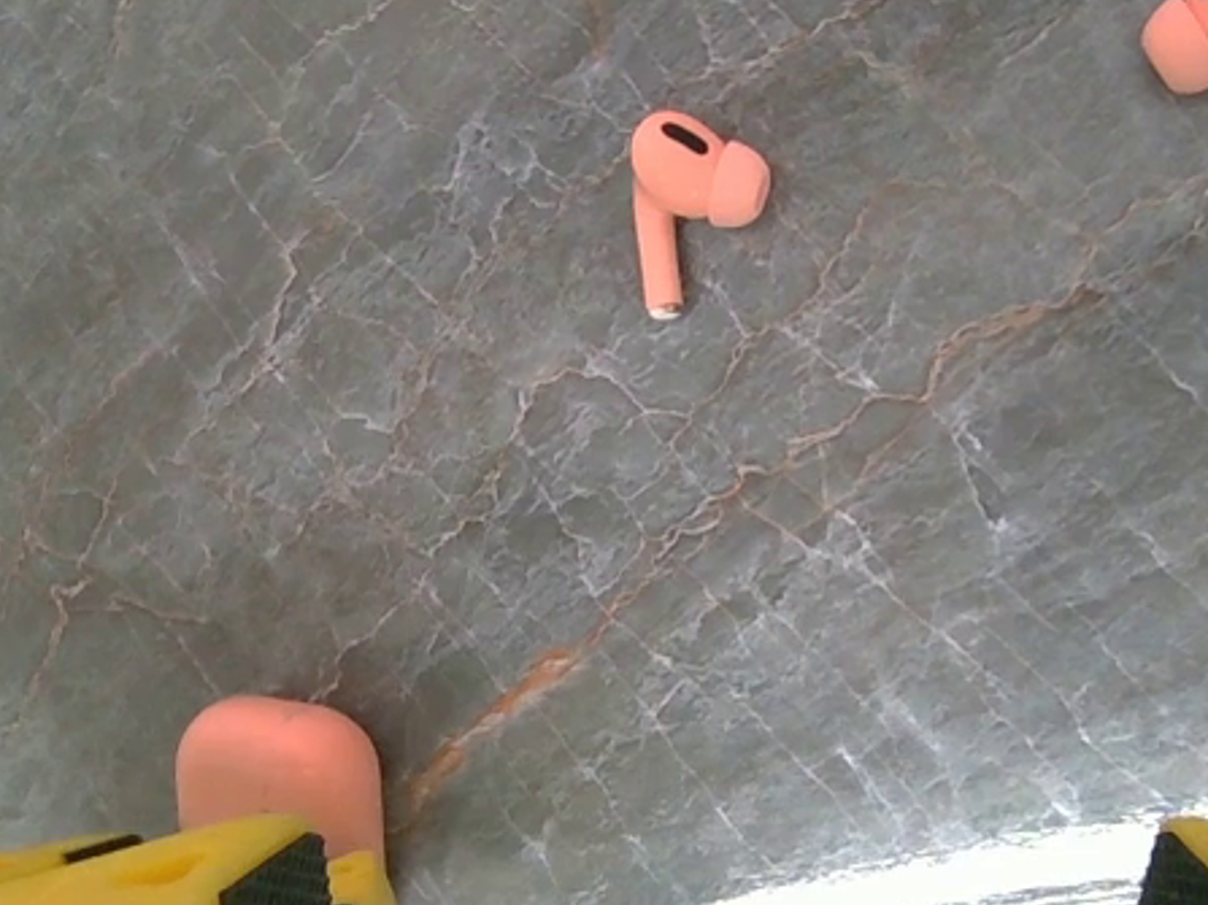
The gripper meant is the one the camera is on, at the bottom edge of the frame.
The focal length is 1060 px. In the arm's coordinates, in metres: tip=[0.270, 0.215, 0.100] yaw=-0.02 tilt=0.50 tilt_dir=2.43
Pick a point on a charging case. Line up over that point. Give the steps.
Charging case: pixel (274, 776)
Where the gripper would land: (936, 616)
Gap right in the image ≈ -0.124 m
Gap up in the image ≈ -0.040 m
Image right, in the arm's axes = (cos(yaw), sin(yaw)) = (cos(-0.02), sin(-0.02)) = (1.000, -0.020)
Image up, in the arm's axes = (-sin(yaw), cos(yaw)) = (0.020, 1.000)
Move = gap right * image right + gap up * image up = -0.124 * (1.000, -0.020) + (-0.040) * (0.020, 1.000) = (-0.125, -0.038) m
New position = tip + move = (0.270, 0.215) + (-0.125, -0.038) = (0.145, 0.177) m
Length of the move = sqrt((-0.125)^2 + (-0.038)^2) = 0.131 m
Lined up before the move (within 0.02 m)? 0.131 >= 0.02, so no
